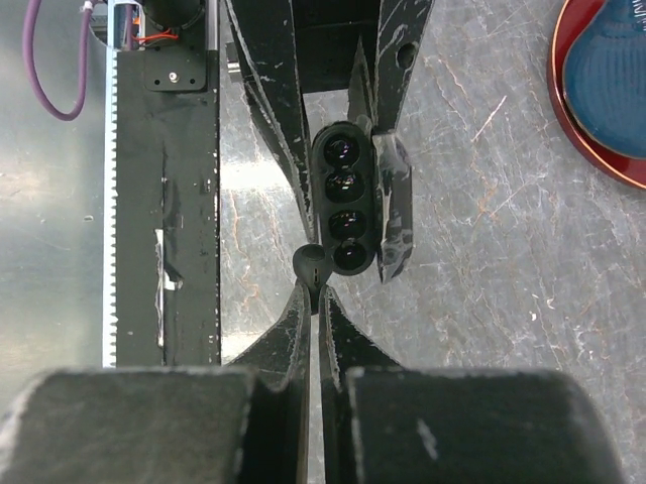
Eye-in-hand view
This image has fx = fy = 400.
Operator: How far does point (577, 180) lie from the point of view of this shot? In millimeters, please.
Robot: 450 mm
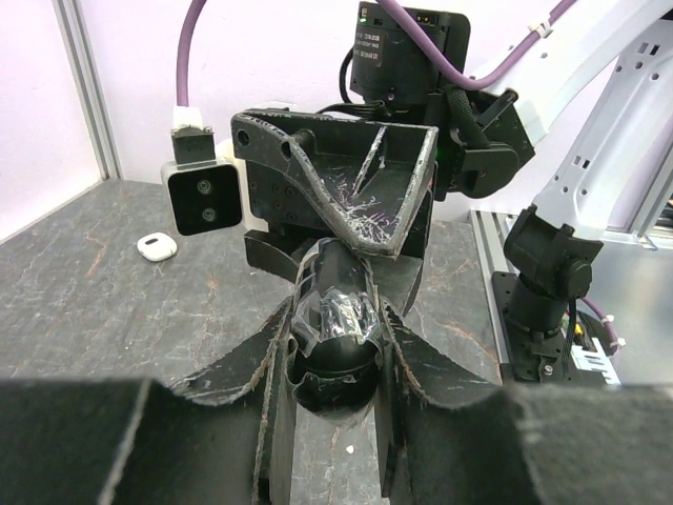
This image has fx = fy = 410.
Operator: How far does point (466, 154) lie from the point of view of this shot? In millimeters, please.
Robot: 272 mm
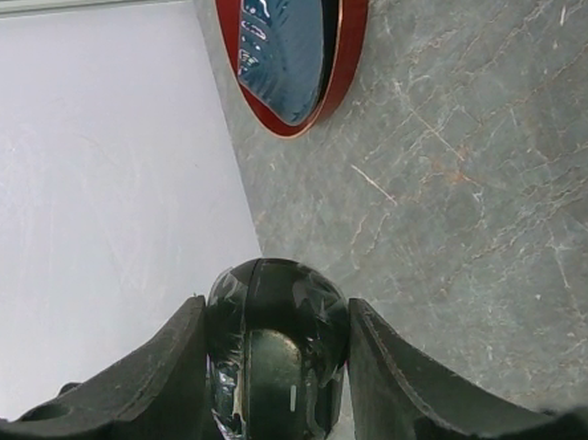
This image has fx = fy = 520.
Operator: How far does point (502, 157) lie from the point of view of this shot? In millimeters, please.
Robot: 293 mm
